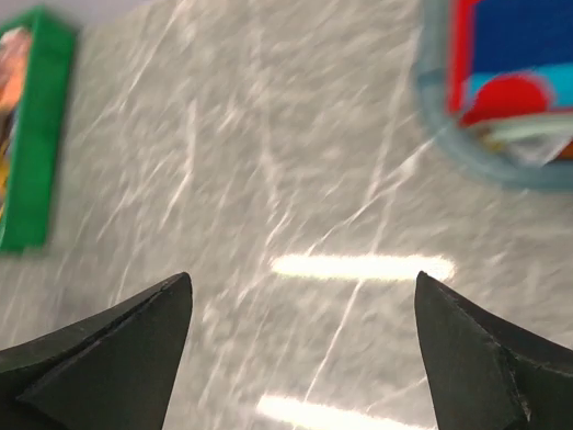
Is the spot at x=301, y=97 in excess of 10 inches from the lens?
Yes.
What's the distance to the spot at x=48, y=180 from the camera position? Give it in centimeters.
Approximately 67 centimeters.
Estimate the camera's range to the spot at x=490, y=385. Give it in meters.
Approximately 0.08 meters.
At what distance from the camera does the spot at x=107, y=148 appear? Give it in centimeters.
Approximately 61 centimeters.
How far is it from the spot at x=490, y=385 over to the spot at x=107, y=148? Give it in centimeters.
Approximately 62 centimeters.
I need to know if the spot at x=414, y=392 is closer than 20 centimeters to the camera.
No.
